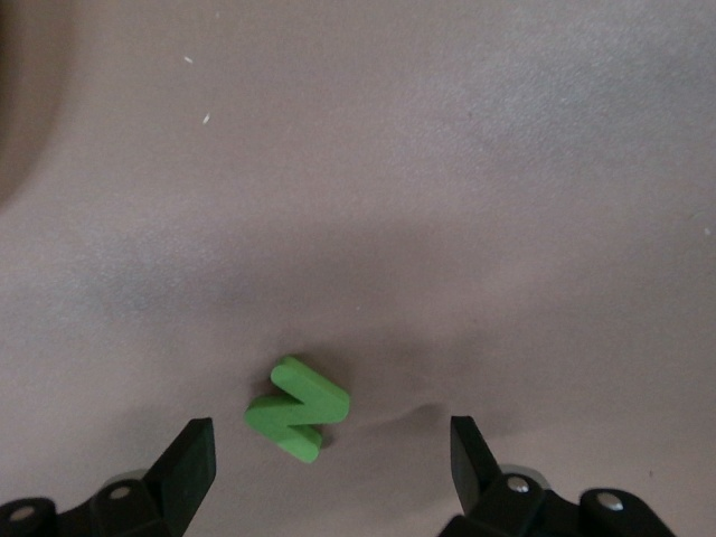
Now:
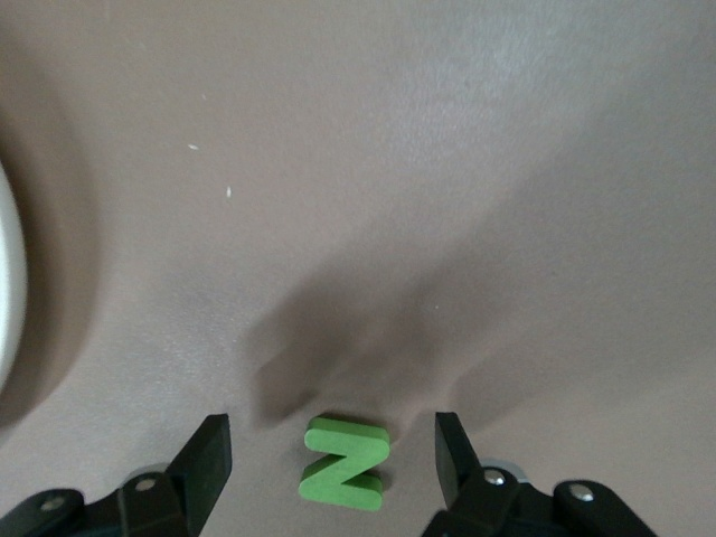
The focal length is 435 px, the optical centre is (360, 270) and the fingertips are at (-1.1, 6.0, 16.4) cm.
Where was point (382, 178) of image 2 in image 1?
[356, 168]
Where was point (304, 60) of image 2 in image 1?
[329, 24]
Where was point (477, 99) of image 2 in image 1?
[473, 132]
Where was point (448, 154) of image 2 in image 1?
[425, 172]
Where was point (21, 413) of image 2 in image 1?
out of view
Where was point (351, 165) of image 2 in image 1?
[333, 143]
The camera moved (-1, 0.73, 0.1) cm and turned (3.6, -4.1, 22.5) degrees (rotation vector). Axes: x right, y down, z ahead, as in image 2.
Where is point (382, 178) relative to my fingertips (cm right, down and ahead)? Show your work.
Match in image 1: (356, 168)
Lens distortion: small
With the camera's turn undone = (356, 168) rotated by (-3.6, 4.1, -22.5) degrees = (353, 199)
Disparity in x = 353 − 382 = -29 px
Pixels from centre = 353 − 360 = -7 px
Depth = (focal length × move right − pixels from centre × move ahead) ÷ disparity = (435 × (-1) − (-7) × 0.1) ÷ (-29) = (-435 − (-0.7)) ÷ (-29) = -434.3 ÷ (-29) = 15.0 cm
Right of the camera = (x − centre x) × depth ÷ focal length = (382 − 360) × 15.0 ÷ 435 = 0.8 cm
Down from the camera = (y − centre y) × depth ÷ focal length = (178 − 270) × 15.0 ÷ 435 = -3.2 cm
From the fingertips = (right, down, depth) − fingertips = (0.8, -3.2, 15.0) − (-1.1, 6.0, 16.4) = (1.9, -9.2, -1.4) cm
Is that point where the fingertips would close? no
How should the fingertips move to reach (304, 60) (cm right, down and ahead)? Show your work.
Match in image 1: (329, 24)
Lens distortion: small
With the camera's turn undone = (329, 24) rotated by (-3.6, 4.1, -22.5) degrees = (277, 84)
Disparity in x = 277 − 304 = -27 px
Pixels from centre = 277 − 360 = -83 px
Depth = (focal length × move right − pixels from centre × move ahead) ÷ disparity = (435 × (-1) − (-83) × 0.1) ÷ (-27) = (-435 − (-8.3)) ÷ (-27) = -426.7 ÷ (-27) = 15.8 cm
Right of the camera = (x − centre x) × depth ÷ focal length = (304 − 360) × 15.8 ÷ 435 = -2.0 cm
Down from the camera = (y − centre y) × depth ÷ focal length = (60 − 270) × 15.8 ÷ 435 = -7.6 cm
From the fingertips = (right, down, depth) − fingertips = (-2.0, -7.6, 15.8) − (-1.1, 6.0, 16.4) = (-0.9, -13.6, -0.6) cm
Is that point where the fingertips would close? no
